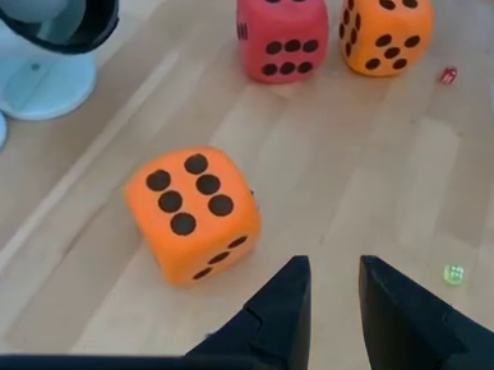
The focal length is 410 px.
Q: Which direction, right or left in the image, do you nudge the orange die @ [189, 197] to move it nearer the red die @ [282, 26]?
[A] left
[B] right
A: [B] right
Q: If objects are stored in an array ordered by image column, with index 0 at the left, which gets index 0: the red die @ [282, 26] or the orange die @ [189, 197]?
[A] the orange die
[B] the red die
A: [A] the orange die
